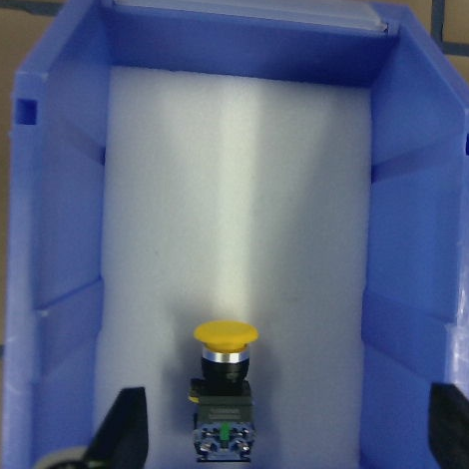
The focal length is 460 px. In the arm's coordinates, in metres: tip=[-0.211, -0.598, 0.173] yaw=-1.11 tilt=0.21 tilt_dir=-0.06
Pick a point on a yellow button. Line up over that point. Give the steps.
Yellow button: at (224, 336)
Where the gripper would land: (252, 339)
Offset right in the image ~ -0.017 m
Offset up in the image ~ 0.003 m
Image right, in the arm's axes = (cos(yaw), sin(yaw)) = (cos(-1.11), sin(-1.11)) = (0.445, -0.896)
Image up, in the arm's axes = (-sin(yaw), cos(yaw)) = (0.896, 0.445)
Move = offset right * image right + offset up * image up = -0.017 * (0.445, -0.896) + 0.003 * (0.896, 0.445) = (-0.005, 0.017) m
New position = tip + move = (-0.211, -0.598) + (-0.005, 0.017) = (-0.216, -0.581) m
Length of the move = sqrt((-0.005)**2 + 0.017**2) = 0.018 m
Lined up before the move (within 0.02 m)? 0.018 < 0.02, so yes
